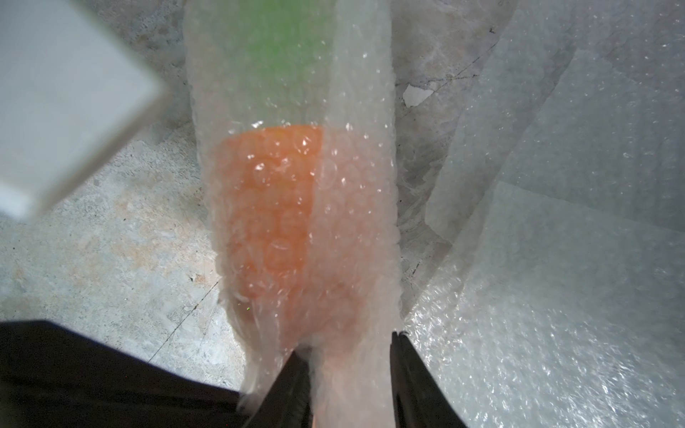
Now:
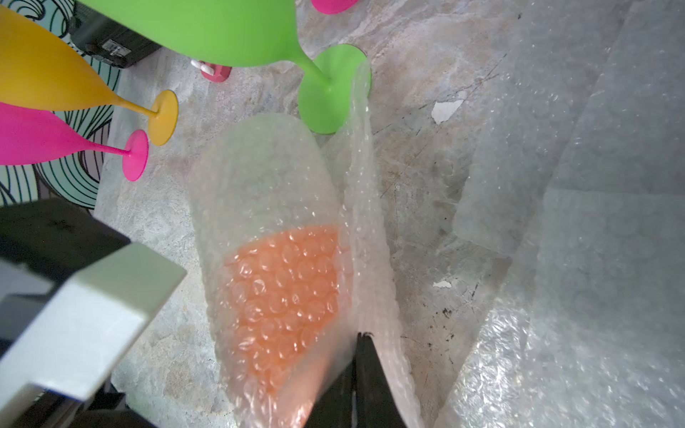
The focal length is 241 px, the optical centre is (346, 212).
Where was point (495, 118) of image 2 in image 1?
[458, 114]
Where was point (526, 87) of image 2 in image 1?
[485, 93]
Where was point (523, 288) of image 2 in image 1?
[462, 260]
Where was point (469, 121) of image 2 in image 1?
[437, 111]
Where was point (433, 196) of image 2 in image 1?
[398, 176]
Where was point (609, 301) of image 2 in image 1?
[514, 273]
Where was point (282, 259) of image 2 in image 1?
moved
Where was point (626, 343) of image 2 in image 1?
[519, 303]
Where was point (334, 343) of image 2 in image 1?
moved
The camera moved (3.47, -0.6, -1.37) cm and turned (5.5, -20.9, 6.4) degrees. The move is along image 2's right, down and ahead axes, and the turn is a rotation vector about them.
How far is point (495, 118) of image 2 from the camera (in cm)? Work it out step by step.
Same point in image 1: (458, 114)
Lens distortion: small
Corrected for the turn = (458, 114) rotated by (-5.5, 20.9, -6.4) degrees = (570, 97)
Disparity in x = 570 - 495 = 75 px
Pixels from centre = 570 - 346 = 224 px
Depth = (focal length * move right - pixels from centre * move ahead) / disparity = (241 * 3.47 - 224 * (-1.37)) / 75 = (836.27 - (-306.88)) / 75 = 1143.15 / 75 = 15.2 cm
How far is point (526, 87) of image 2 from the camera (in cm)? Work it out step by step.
Same point in image 1: (485, 93)
Lens distortion: small, but non-square pixels can throw off triangulation
Depth by eye: about 14.3 cm
